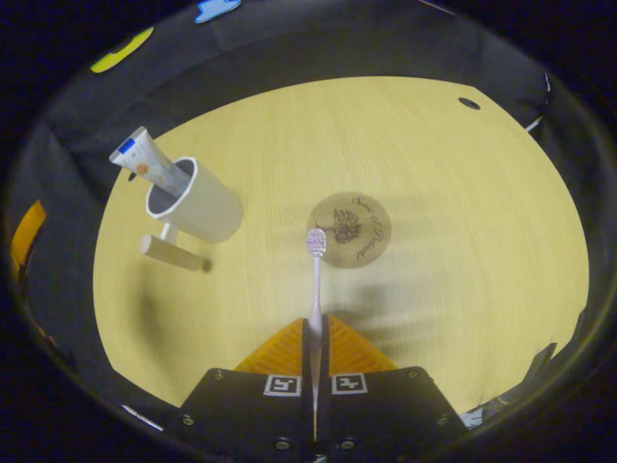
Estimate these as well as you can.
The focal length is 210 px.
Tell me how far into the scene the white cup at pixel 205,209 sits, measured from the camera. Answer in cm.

18.4 centimeters.

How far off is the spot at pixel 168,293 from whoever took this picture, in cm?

23.2 centimeters.

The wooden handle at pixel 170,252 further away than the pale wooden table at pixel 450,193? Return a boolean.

False

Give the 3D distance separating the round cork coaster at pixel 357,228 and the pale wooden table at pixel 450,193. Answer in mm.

130 millimeters.

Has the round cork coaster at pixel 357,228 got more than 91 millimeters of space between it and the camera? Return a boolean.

True

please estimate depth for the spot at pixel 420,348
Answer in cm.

15.1 centimeters.

